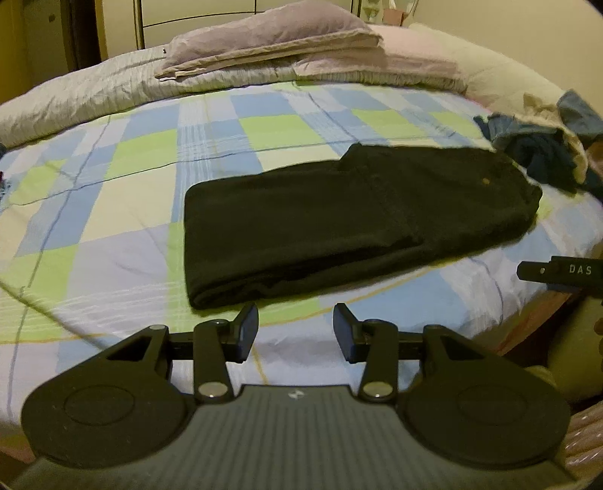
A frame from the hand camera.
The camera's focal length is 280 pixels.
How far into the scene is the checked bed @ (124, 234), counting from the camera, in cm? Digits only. 33.5
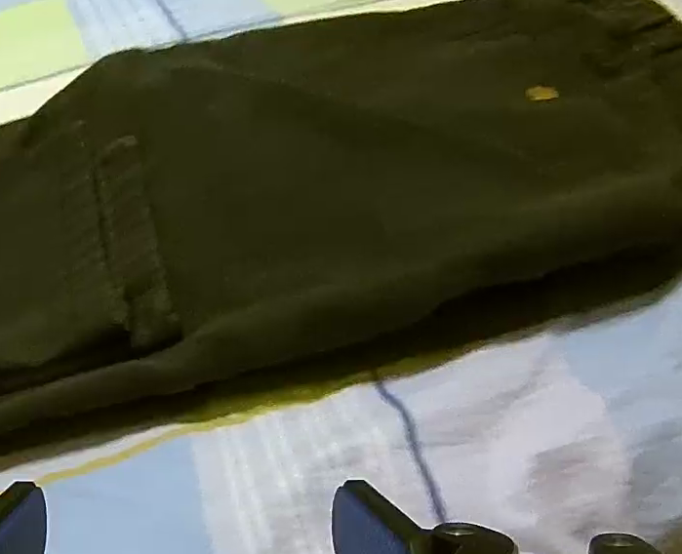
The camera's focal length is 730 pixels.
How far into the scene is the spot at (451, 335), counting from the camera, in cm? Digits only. 27.9
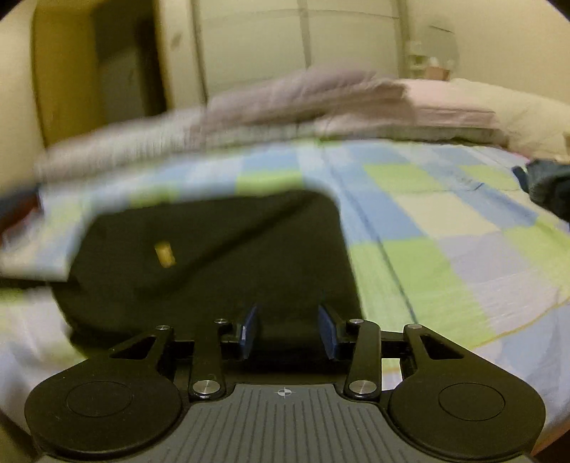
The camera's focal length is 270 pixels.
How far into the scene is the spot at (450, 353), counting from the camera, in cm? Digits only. 6.7
